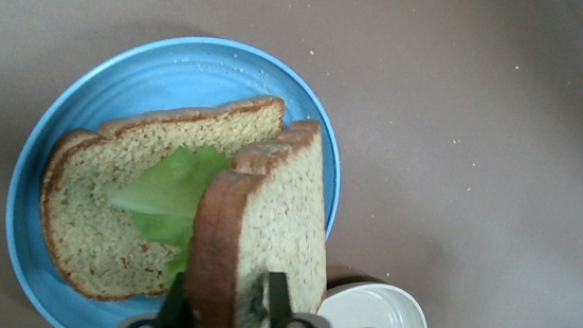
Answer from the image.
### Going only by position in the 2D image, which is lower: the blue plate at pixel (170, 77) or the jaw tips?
the jaw tips

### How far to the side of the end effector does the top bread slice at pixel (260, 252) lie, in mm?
right 12 mm

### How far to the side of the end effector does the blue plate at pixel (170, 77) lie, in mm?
left 39 mm

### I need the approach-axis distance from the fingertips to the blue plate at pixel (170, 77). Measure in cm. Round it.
8 cm

